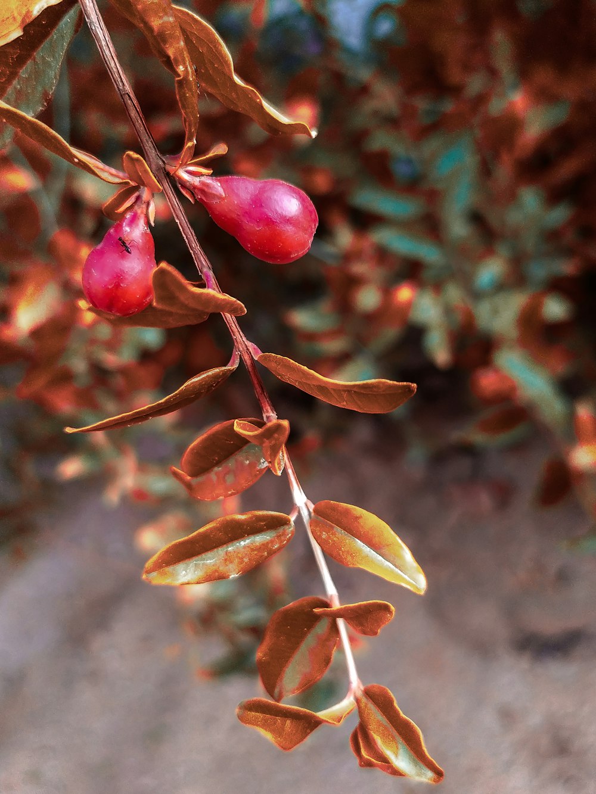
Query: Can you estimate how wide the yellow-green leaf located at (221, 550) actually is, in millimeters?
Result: 15 millimeters
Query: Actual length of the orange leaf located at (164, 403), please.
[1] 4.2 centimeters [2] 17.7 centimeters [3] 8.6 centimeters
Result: [1]
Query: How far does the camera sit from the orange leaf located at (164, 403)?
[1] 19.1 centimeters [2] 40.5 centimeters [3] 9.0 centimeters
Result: [1]
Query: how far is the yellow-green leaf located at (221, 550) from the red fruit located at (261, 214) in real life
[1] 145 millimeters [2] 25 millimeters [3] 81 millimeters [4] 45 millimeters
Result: [3]
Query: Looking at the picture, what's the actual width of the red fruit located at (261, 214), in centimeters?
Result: 1.8 centimeters
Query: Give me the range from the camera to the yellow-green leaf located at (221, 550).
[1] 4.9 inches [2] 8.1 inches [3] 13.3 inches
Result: [2]
